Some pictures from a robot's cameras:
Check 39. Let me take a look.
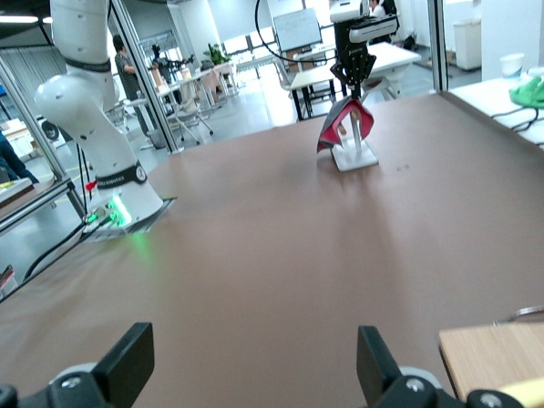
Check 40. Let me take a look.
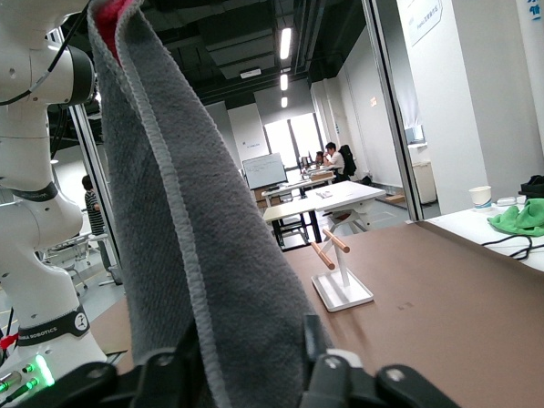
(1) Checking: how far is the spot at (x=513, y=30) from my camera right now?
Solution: About 220.9 cm.
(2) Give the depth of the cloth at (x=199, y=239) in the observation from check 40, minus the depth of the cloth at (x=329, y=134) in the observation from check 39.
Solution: -78.3 cm.
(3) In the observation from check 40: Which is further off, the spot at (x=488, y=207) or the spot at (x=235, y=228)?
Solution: The spot at (x=488, y=207).
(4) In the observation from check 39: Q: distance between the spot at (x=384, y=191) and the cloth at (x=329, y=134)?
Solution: About 24.0 cm.
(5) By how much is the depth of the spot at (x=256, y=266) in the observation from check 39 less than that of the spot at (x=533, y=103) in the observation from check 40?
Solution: 163.3 cm.
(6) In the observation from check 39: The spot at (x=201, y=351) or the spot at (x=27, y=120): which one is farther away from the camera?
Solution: The spot at (x=27, y=120).
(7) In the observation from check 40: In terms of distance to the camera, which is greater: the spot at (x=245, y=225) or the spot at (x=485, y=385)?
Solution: The spot at (x=485, y=385).
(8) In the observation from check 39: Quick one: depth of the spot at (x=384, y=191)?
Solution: About 76.1 cm.
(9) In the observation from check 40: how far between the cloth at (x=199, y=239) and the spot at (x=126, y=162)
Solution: About 5.2 cm.
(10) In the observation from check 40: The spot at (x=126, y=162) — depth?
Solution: About 15.5 cm.
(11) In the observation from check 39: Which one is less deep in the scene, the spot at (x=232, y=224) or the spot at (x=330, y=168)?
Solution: The spot at (x=232, y=224).
